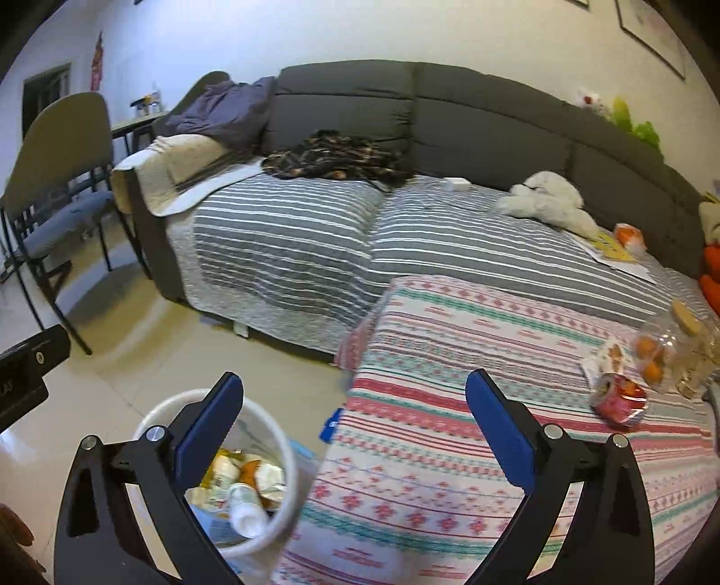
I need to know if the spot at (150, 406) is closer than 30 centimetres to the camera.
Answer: nope
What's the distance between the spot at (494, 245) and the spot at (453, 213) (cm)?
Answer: 12.7 centimetres
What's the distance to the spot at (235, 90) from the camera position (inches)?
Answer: 30.4 inches
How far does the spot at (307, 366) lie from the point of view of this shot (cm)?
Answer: 67.3 centimetres
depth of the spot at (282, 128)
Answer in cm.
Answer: 83.6 centimetres
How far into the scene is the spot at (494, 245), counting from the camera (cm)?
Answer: 43.3 centimetres
